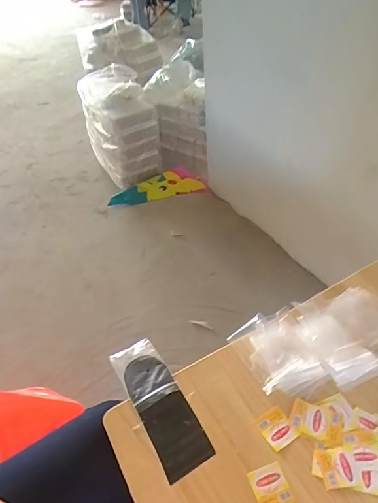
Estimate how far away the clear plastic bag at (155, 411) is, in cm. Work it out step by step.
Endpoints: (131, 346), (193, 470)
Actual size: about 18.8 cm
Size in the image = sqrt((193 - 131)^2 + (470 - 346)^2) = 139 px
Focal length: about 370 px
Depth = focal length * actual size / size in the image = 370 * 18.8 / 139 = 50.0 cm
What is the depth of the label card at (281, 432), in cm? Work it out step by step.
Endpoints: (264, 414), (288, 445)
Actual size: about 4.9 cm
Size in the image = sqrt((288 - 264)^2 + (445 - 414)^2) = 39 px
Depth = focal length * actual size / size in the image = 370 * 4.9 / 39 = 46.5 cm
